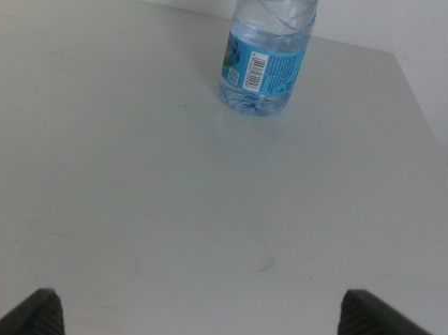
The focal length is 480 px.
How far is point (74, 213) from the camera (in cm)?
30.6
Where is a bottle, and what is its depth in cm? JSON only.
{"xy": [271, 26], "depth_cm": 37.7}
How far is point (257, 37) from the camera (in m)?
0.38
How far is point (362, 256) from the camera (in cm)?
32.0
